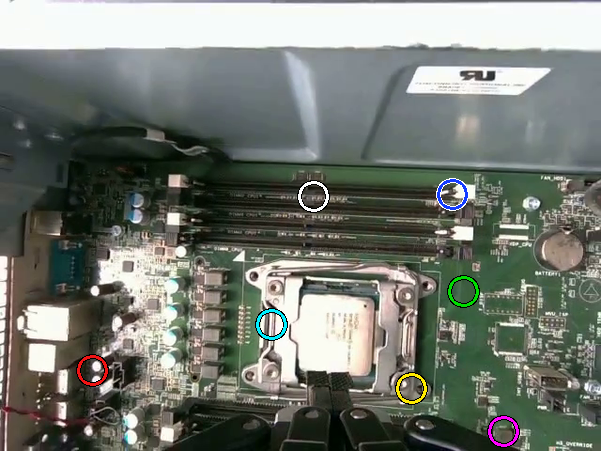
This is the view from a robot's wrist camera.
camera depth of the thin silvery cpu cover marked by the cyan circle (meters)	0.20
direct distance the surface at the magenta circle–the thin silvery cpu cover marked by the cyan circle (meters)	0.14
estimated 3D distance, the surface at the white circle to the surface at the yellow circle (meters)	0.11
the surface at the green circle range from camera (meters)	0.20
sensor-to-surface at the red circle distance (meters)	0.22
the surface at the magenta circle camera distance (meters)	0.20
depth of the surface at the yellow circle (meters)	0.19
